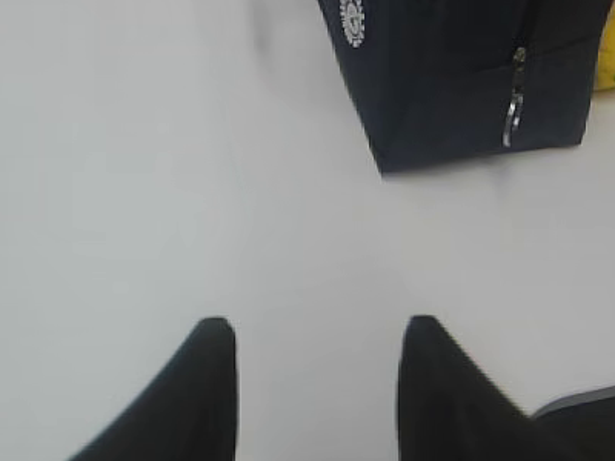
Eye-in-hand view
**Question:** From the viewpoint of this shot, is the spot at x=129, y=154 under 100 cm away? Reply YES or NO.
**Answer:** YES

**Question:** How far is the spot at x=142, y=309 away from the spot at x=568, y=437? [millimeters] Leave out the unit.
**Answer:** 217

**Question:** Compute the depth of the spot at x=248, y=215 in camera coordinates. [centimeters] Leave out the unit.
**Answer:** 43

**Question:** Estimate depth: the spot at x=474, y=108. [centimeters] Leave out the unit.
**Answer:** 39

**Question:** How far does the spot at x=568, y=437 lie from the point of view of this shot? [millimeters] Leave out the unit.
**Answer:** 362

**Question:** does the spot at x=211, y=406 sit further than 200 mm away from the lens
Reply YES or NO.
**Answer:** NO

